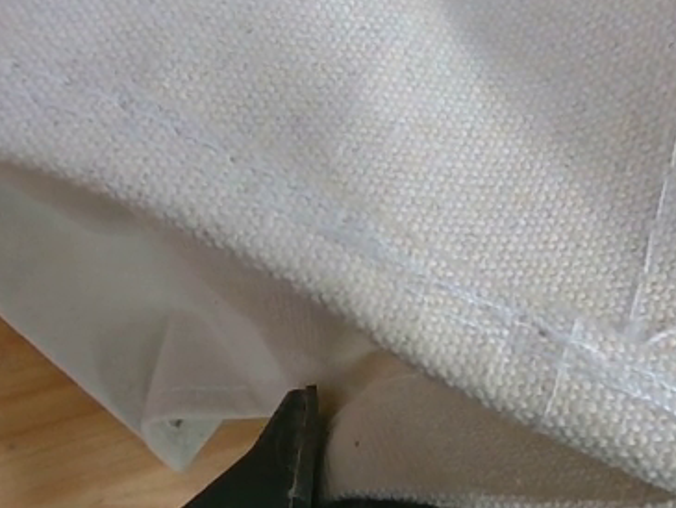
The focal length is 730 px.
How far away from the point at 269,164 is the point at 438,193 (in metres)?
0.02

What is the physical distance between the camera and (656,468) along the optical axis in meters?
0.07

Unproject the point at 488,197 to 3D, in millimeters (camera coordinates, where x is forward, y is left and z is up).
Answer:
(79, -16, 6)

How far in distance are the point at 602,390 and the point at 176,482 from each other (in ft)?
0.62

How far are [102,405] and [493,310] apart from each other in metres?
0.15

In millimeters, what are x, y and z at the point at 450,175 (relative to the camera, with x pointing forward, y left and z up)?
(80, -12, 8)

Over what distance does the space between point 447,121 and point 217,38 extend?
1.10 inches

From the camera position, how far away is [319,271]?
0.242 feet

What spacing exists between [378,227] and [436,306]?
11 millimetres

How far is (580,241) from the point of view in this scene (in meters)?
0.08

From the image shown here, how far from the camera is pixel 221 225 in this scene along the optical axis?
0.248 ft

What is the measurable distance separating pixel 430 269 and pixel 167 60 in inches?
1.51

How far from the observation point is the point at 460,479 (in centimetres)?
8.1

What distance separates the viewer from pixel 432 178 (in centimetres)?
7.9

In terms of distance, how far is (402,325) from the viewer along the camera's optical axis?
0.07 metres

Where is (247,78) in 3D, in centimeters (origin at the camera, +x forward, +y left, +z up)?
(8.4, 1.0, 2.0)

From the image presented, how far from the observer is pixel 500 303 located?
0.238ft

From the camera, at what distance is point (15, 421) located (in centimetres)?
20.8
